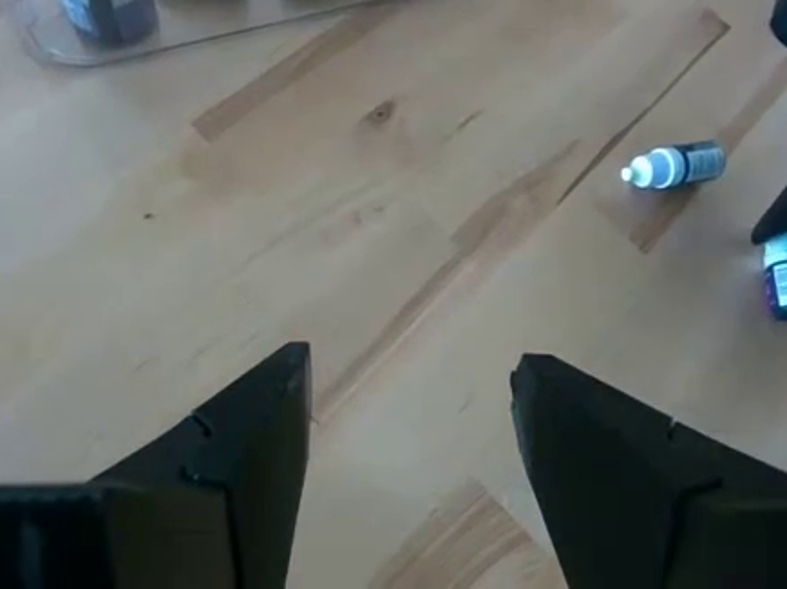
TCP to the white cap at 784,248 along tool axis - 6.7 in
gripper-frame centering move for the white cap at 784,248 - 7.5 in to the right, 1.1 in down
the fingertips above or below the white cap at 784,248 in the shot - below
